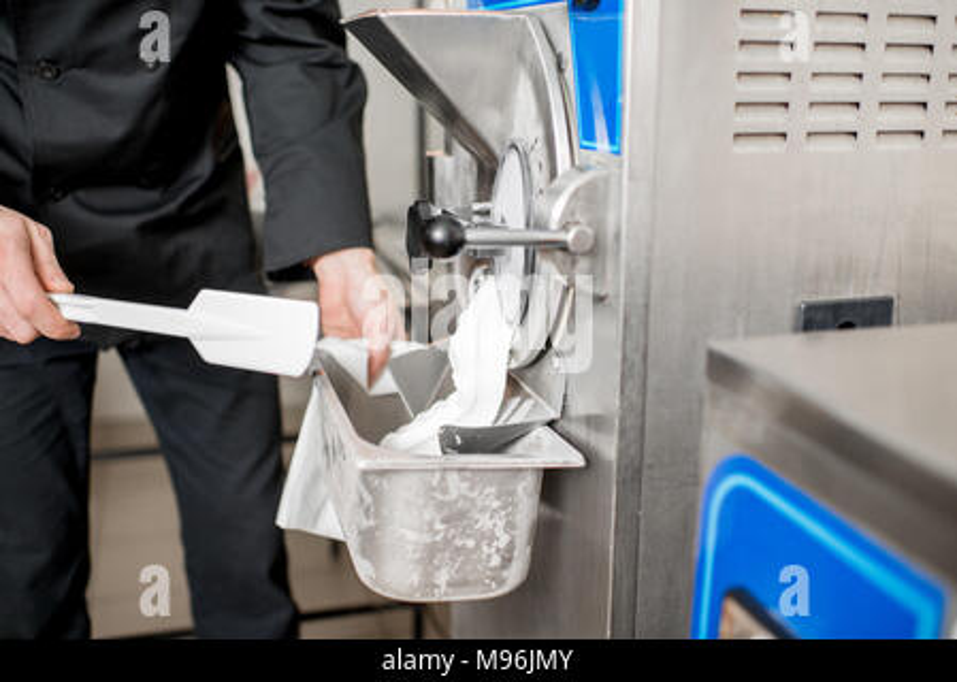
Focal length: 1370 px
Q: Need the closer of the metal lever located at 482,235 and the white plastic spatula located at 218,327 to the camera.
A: The metal lever
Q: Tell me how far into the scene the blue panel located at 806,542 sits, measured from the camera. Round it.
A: 79 centimeters
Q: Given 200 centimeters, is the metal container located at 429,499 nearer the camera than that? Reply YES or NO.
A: YES
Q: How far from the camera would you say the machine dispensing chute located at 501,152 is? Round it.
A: 112 centimeters
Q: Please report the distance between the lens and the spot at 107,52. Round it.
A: 128 centimeters
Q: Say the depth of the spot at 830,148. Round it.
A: 97 centimeters
